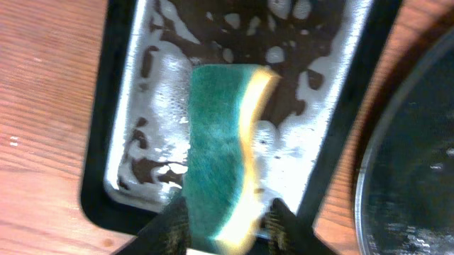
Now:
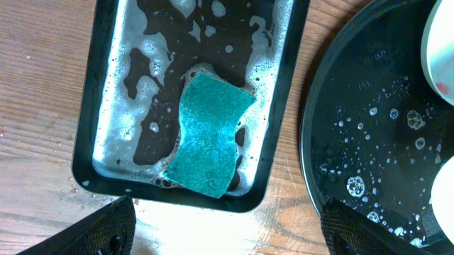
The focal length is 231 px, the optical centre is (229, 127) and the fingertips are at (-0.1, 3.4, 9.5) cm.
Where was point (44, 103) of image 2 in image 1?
[55, 113]
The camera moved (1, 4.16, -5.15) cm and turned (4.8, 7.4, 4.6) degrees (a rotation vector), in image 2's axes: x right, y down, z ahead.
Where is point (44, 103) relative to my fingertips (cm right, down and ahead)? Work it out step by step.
Match in image 1: (55, 113)
Lens distortion: small
Without the rotation = (55, 113) rotated by (-4.8, -7.4, -4.6) degrees = (3, 149)
Disparity in y = 149 - 103 = 46 px
Pixels from centre = 149 - 127 = 22 px
Depth = (focal length · move down - pixels from centre · move ahead) / disparity = (231 · 4.16 - 22 · (-5.15)) / 46 = (960.96 - (-113.3)) / 46 = 1074.26 / 46 = 23.4 cm
Right of the camera ≈ -19.0 cm
Down from the camera ≈ -2.5 cm
Offset = (right, down, depth) - fingertips = (-19.0, -2.5, 23.4) - (-0.1, 3.4, 9.5) = (-18.9, -5.9, 13.9) cm
Would closing now pinch that exact spot? no
